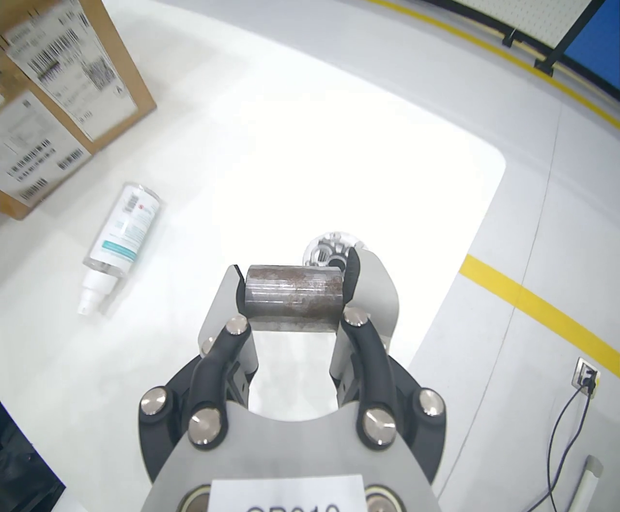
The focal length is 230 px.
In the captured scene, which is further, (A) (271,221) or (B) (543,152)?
(B) (543,152)

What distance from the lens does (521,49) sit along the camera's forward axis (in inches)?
55.85

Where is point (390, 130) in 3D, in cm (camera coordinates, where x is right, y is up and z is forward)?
(11.8, 16.9, 30.1)

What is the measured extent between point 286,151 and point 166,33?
0.37 meters

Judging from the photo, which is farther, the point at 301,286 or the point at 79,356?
the point at 79,356

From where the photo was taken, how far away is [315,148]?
0.29 meters

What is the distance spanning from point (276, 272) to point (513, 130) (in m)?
1.73

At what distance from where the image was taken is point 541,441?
0.67m

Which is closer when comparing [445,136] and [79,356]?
[79,356]

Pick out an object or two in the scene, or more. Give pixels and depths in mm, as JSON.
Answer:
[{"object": "rusty metal cylinder", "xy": [290, 301], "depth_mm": 111}]

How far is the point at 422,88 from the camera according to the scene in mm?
1247

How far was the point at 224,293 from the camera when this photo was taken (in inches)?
4.09

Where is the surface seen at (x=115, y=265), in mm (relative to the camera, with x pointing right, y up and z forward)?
(-183, -8, 226)

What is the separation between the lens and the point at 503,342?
0.79m

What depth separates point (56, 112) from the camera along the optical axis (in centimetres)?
23.0

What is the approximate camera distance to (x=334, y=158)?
28.6 centimetres

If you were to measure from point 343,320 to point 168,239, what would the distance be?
23.8 cm

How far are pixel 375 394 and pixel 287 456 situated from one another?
0.087 feet
